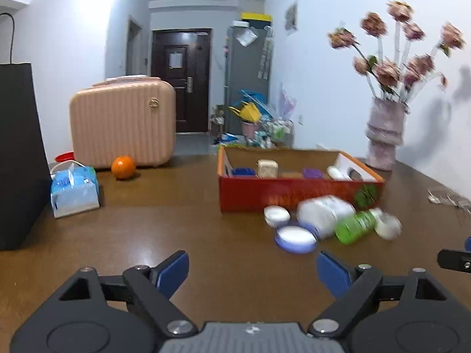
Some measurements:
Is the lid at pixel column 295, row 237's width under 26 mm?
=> no
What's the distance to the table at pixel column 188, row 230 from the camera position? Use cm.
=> 38.3 cm
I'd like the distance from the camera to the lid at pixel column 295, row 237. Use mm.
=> 367 mm
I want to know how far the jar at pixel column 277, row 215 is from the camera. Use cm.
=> 41.1 cm
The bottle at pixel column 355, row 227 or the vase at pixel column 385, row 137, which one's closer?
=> the bottle
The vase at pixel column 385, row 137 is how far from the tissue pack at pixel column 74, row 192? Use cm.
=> 84.1 cm
